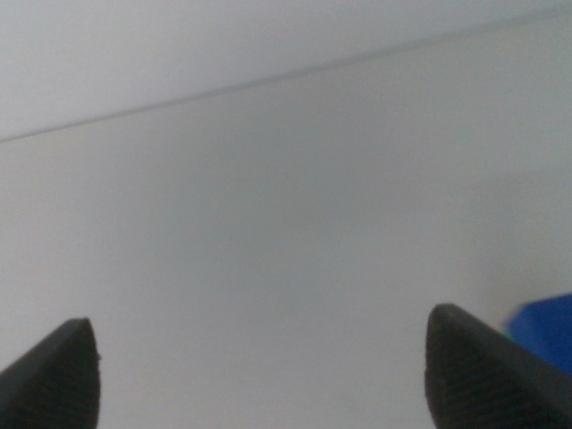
jaw tips to the blue cube forward along the approach axis: 180 mm
L/R of the blue cube w.r.t. gripper: Right
